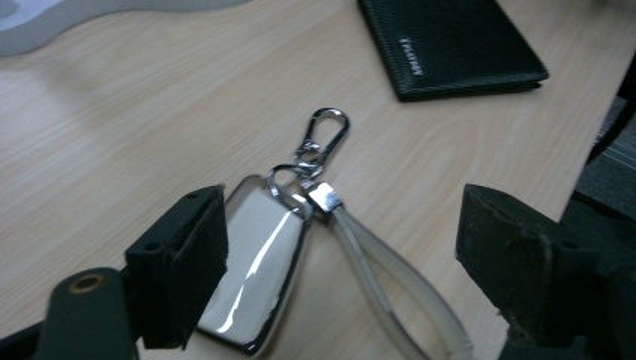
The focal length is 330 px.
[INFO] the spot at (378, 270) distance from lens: 139 millimeters.
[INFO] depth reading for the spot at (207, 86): 192 millimeters.
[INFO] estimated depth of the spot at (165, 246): 65 millimeters.
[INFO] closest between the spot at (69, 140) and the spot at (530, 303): The spot at (530, 303).
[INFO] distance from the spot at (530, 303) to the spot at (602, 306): 11 millimeters.
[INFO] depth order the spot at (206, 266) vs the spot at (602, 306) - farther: The spot at (206, 266).
